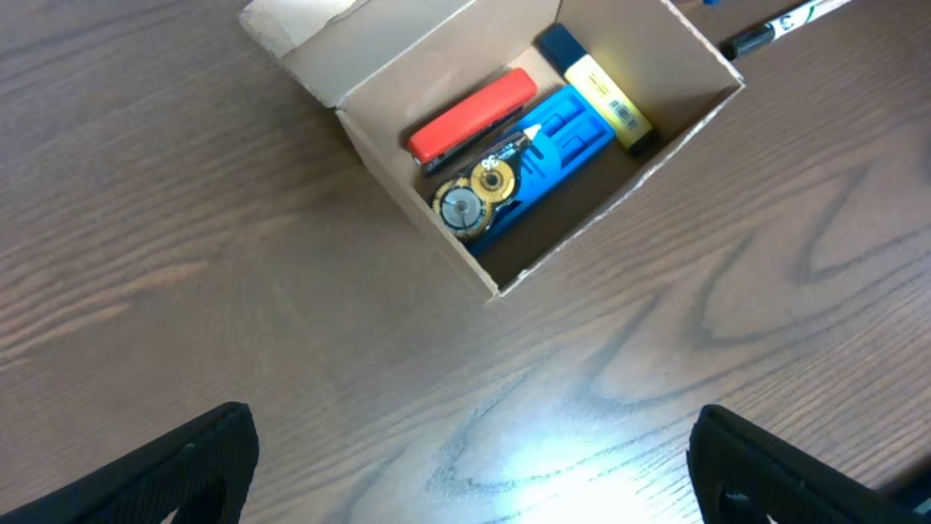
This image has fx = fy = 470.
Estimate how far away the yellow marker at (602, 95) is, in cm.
35.6
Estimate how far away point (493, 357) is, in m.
0.34
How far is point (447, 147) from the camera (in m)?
0.32
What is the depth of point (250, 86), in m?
0.36
